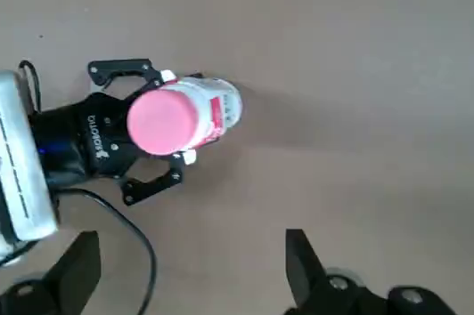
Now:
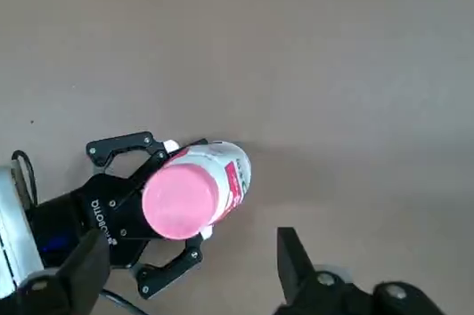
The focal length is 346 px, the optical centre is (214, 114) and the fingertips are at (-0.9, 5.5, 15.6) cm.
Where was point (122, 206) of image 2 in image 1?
[116, 124]
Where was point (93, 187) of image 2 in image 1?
[91, 103]
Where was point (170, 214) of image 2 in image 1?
[150, 131]
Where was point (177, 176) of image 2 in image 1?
[161, 99]
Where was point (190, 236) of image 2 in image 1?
[166, 154]
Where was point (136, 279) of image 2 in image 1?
[122, 189]
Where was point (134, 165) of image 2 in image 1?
[131, 88]
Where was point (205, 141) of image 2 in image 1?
[200, 76]
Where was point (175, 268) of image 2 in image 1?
[158, 184]
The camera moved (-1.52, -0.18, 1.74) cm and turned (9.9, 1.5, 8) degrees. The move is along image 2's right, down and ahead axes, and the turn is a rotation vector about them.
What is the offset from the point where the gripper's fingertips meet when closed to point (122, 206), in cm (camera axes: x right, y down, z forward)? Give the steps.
Same point in image 1: (116, 124)
Lens distortion: small
Corrected for the turn = (116, 124) rotated by (-9.9, -1.5, -8) degrees = (110, 200)
Shift in x = 110 - 122 = -12 px
Pixels from centre = 110 - 214 = -104 px
Depth = (focal length * move right - pixels from centre * move ahead) / shift = (346 * (-1.52) - (-104) * 1.74) / (-12) = (-525.92 - (-180.96)) / (-12) = -344.96 / (-12) = 28.7 cm
Right of the camera = (x - centre x) * depth / focal length = (122 - 214) * 28.7 / 346 = -7.6 cm
Down from the camera = (y - centre y) * depth / focal length = (206 - 114) * 28.7 / 346 = 7.6 cm
From the fingertips = (right, down, depth) - fingertips = (-7.6, 7.6, 28.7) - (-0.9, 5.5, 15.6) = (-6.7, 2.1, 13.1) cm
Would the fingertips close on that exact spot? no
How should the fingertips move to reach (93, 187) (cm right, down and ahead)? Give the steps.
Same point in image 1: (91, 103)
Lens distortion: small
Corrected for the turn = (91, 103) rotated by (-9.9, -1.5, -8) degrees = (83, 182)
Shift in x = 83 - 93 = -10 px
Pixels from centre = 83 - 214 = -131 px
Depth = (focal length * move right - pixels from centre * move ahead) / shift = (346 * (-1.52) - (-131) * 1.74) / (-10) = (-525.92 - (-227.94)) / (-10) = -297.98 / (-10) = 29.8 cm
Right of the camera = (x - centre x) * depth / focal length = (93 - 214) * 29.8 / 346 = -10.4 cm
Down from the camera = (y - centre y) * depth / focal length = (187 - 114) * 29.8 / 346 = 6.3 cm
From the fingertips = (right, down, depth) - fingertips = (-10.4, 6.3, 29.8) - (-0.9, 5.5, 15.6) = (-9.5, 0.8, 14.2) cm
Would the fingertips close on that exact spot? no
